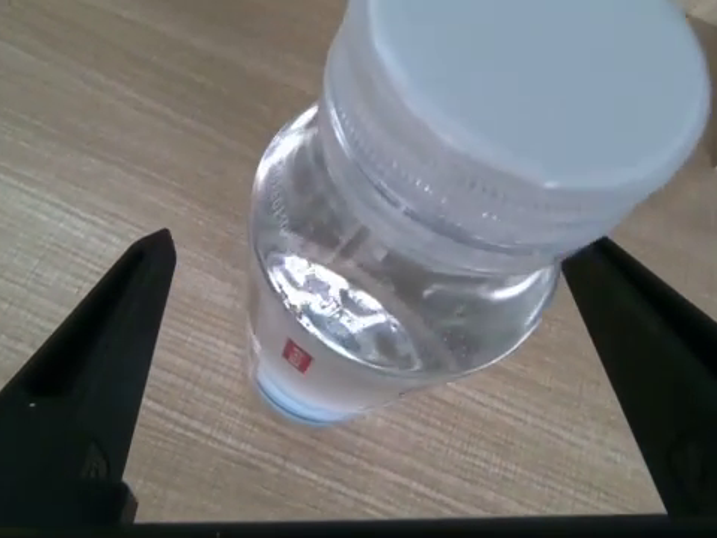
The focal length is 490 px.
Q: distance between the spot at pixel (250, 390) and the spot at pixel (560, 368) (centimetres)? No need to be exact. 15 centimetres
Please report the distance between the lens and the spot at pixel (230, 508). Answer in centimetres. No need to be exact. 20 centimetres
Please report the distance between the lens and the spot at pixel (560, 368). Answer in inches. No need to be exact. 10 inches
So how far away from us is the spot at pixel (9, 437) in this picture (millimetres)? 62 millimetres
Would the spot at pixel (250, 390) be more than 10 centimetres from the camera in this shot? yes
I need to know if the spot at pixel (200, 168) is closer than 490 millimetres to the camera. yes
